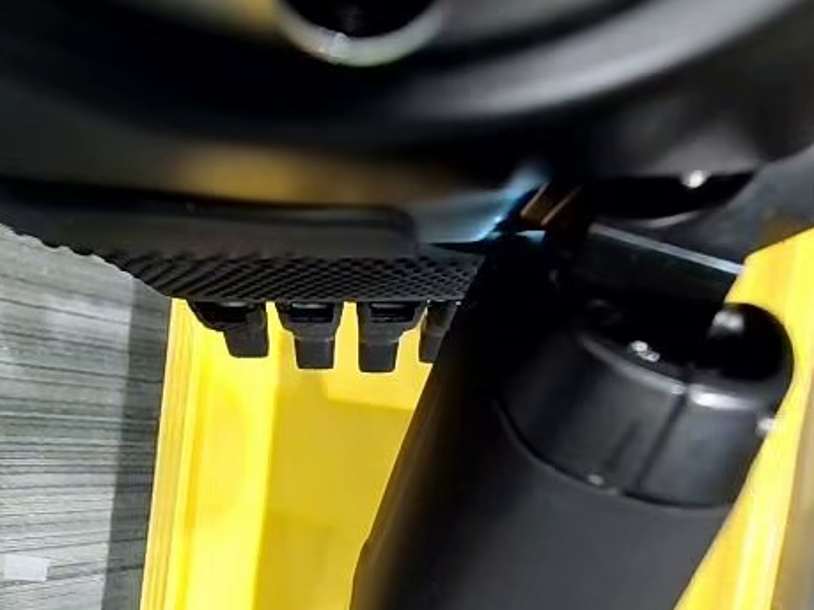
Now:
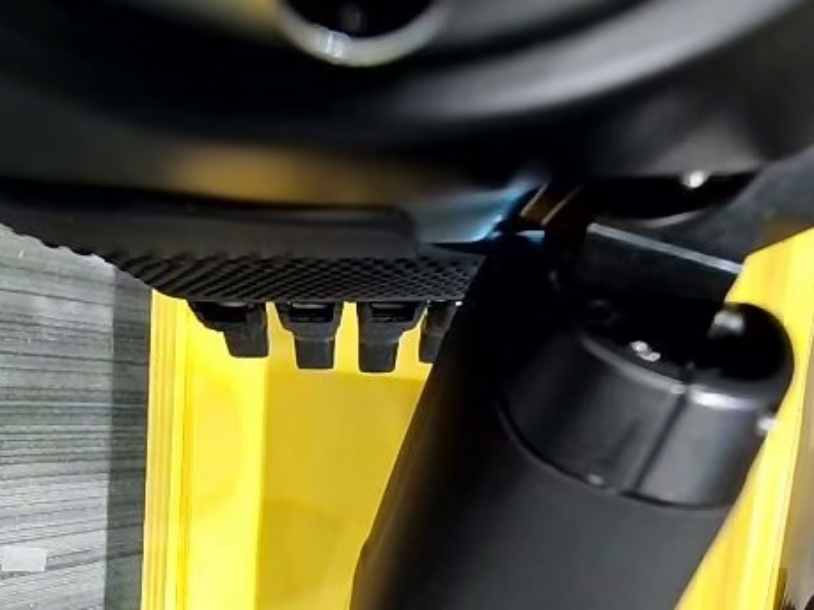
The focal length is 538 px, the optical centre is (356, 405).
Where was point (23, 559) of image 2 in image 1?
[25, 568]
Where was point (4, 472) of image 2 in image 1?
[13, 481]
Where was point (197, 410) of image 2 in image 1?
[207, 432]
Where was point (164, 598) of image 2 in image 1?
out of view
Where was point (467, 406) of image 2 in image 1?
on the gripper
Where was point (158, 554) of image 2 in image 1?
[160, 571]
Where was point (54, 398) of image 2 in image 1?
[66, 410]
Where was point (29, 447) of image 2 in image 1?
[39, 458]
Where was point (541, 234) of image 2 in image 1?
on the gripper
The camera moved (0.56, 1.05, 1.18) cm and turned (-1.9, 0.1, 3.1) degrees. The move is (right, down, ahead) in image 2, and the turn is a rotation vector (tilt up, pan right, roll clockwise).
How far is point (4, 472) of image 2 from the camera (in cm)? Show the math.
Same point in image 1: (13, 481)
Lens distortion: small
With the camera's turn undone = (13, 481) rotated by (1.9, -0.1, -3.1) degrees = (17, 481)
Shift in x = 17 - 4 = 13 px
Pixels from centre = 17 - 356 = -339 px
Depth = (focal length * move right - pixels from centre * move ahead) / shift = (538 * 0.56 - (-339) * 1.18) / 13 = (301.28 - (-400.02)) / 13 = 701.3 / 13 = 53.9 cm
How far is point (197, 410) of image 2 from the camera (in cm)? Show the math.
Same point in image 1: (207, 432)
Lens distortion: small
With the camera's turn undone = (207, 432) rotated by (1.9, -0.1, -3.1) degrees = (207, 422)
Shift in y = 422 - 410 = 12 px
Pixels from centre = 422 - 405 = 17 px
Depth = (focal length * move down - pixels from centre * move ahead) / shift = (538 * 1.05 - 17 * 1.18) / 12 = (564.9 - 20.06) / 12 = 544.84 / 12 = 45.4 cm
